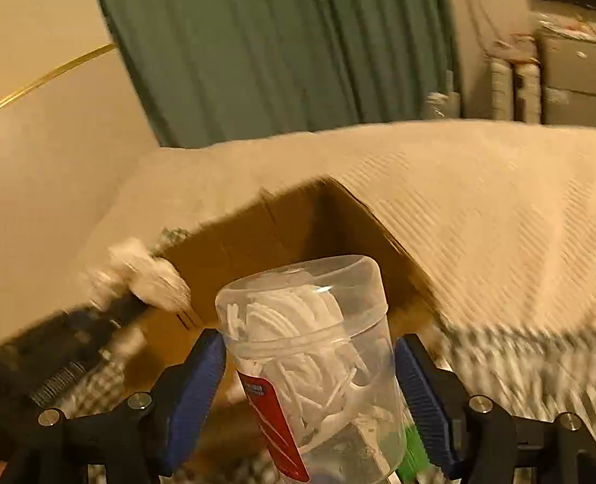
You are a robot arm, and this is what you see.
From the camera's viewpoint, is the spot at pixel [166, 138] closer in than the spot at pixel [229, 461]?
No
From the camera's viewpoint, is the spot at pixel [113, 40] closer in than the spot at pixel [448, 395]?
No
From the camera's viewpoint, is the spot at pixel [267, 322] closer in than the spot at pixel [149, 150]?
Yes
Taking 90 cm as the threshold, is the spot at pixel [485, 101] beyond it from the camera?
Yes
